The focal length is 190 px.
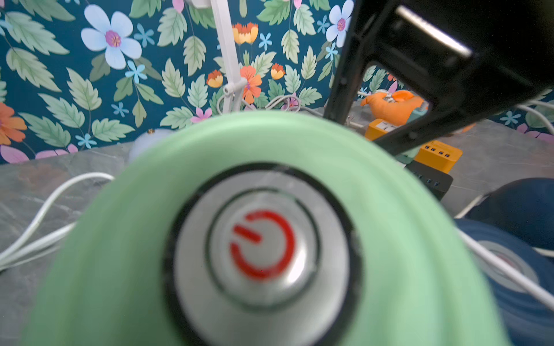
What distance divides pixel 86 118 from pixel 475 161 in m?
0.79

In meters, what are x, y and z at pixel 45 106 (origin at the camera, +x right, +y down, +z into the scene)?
(-0.422, -0.121, 0.366)

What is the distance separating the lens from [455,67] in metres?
0.07

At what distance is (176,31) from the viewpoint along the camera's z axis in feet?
1.23

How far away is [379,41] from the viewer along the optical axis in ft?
0.25

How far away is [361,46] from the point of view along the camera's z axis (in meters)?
0.08

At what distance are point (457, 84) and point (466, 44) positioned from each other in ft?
0.04

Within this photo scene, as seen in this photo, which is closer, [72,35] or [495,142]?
[72,35]

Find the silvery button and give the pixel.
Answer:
(260, 248)

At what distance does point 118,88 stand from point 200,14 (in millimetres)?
215

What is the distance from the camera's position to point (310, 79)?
520 millimetres

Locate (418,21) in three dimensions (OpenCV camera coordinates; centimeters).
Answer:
(5.2, -4.9, 6.6)

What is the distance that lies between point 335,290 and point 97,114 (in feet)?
1.75

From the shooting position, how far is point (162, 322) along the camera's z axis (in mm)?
41

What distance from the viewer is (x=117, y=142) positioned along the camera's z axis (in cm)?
44.2

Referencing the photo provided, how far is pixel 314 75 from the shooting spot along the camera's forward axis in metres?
0.52

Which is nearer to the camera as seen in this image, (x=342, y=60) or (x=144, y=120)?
(x=342, y=60)

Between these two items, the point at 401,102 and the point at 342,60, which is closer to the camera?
the point at 342,60
